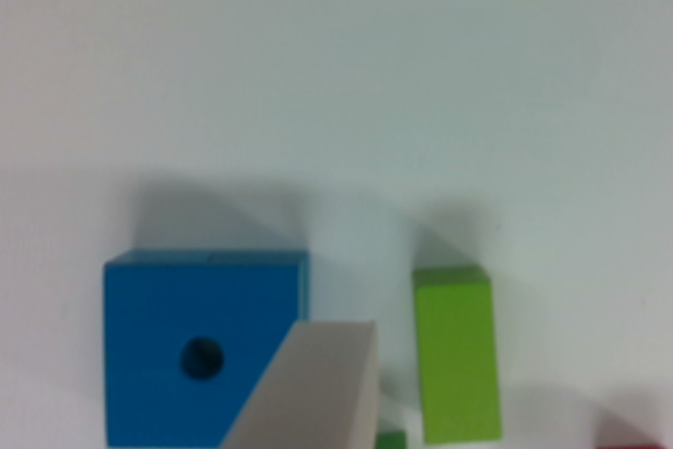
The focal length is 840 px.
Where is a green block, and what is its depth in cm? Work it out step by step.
Position in the image: (453, 296)
Edge pixels: (421, 357), (495, 352)
Apparent span = sqrt((495 - 421)^2 + (357 - 352)^2) = 74 px
Physical span: about 2.7 cm
Distance from the camera = focal length * physical span / apparent span = 840 * 2.7 / 74 = 30.6 cm
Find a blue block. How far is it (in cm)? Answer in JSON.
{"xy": [197, 320], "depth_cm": 30.7}
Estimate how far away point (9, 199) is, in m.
0.334
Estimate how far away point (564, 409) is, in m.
0.338
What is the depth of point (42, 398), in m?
0.338
